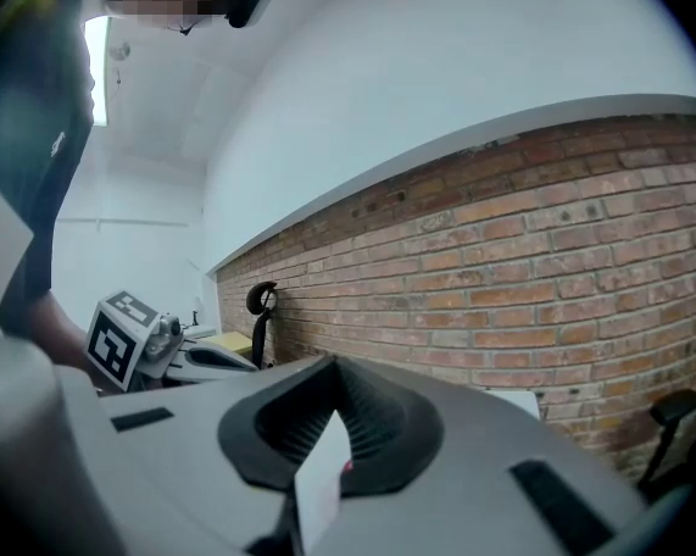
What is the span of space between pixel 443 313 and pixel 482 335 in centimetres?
12.2

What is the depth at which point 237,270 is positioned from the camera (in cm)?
144.7

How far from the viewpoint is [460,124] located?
0.298 metres

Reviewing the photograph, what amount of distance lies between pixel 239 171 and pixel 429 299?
1401mm

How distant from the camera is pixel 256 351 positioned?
0.726 metres

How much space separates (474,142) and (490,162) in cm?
7.7

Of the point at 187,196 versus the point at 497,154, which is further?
the point at 187,196

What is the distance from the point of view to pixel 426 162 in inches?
18.76

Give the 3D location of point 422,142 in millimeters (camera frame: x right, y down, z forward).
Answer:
(177, -324, 359)

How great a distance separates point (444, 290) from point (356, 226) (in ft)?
1.221

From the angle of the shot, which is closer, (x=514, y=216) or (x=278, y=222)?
(x=514, y=216)

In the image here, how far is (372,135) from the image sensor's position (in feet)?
1.440

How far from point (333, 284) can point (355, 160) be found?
1.510 ft

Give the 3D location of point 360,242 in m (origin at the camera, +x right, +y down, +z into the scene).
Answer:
(0.044, -0.129, 0.649)

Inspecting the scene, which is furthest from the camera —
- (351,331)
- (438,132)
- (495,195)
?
(351,331)

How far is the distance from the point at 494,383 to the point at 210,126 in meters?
2.871

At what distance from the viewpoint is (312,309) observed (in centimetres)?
82.7

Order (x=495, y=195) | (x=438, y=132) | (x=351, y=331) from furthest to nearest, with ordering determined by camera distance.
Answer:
(x=351, y=331) > (x=495, y=195) > (x=438, y=132)

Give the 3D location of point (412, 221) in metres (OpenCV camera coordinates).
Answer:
(0.196, -0.171, 0.525)

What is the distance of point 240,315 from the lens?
4.712 feet

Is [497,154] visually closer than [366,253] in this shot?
Yes

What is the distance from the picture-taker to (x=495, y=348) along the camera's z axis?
0.392 m

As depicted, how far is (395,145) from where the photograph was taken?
401 mm
